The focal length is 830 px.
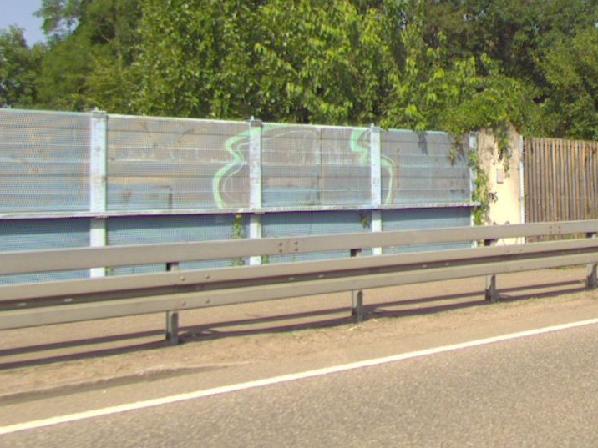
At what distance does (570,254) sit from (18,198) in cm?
628

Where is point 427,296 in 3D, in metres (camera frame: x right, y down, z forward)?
(1.51, 0.82, 9.67)

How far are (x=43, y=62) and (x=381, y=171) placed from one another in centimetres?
2757

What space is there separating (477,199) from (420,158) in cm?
124

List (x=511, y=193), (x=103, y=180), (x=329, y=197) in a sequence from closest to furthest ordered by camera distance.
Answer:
(x=103, y=180) < (x=329, y=197) < (x=511, y=193)

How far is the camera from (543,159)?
13.8 metres

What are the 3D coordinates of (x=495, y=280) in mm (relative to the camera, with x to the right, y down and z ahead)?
(2688, 753, 11147)

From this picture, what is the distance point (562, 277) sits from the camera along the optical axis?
11563 mm

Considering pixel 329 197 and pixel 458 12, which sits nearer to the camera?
pixel 329 197

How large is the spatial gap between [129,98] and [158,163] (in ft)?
14.8

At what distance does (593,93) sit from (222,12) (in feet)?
31.1

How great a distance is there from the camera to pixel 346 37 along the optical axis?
12.4m

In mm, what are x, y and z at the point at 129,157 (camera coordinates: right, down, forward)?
(-1919, -745, 9746)

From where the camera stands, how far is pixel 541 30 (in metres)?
43.0

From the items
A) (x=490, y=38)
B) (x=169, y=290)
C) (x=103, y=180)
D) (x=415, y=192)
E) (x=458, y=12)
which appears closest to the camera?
(x=169, y=290)

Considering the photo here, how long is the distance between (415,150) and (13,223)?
5717 mm

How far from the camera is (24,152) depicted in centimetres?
915

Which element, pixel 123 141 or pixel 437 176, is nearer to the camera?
pixel 123 141

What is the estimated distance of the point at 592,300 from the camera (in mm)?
9278

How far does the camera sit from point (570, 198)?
46.7ft

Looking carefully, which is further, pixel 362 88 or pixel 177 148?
pixel 362 88

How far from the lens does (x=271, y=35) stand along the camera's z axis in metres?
13.6

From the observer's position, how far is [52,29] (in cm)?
3871
